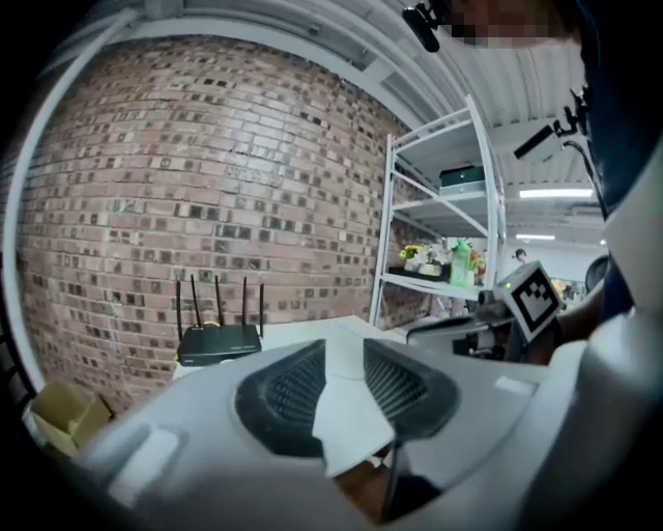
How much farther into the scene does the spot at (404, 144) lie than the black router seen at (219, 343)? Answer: About 19.8 in.
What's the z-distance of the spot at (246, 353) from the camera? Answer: I'd estimate 14.4 in.
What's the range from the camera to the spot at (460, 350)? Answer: It's 5.2 in away.
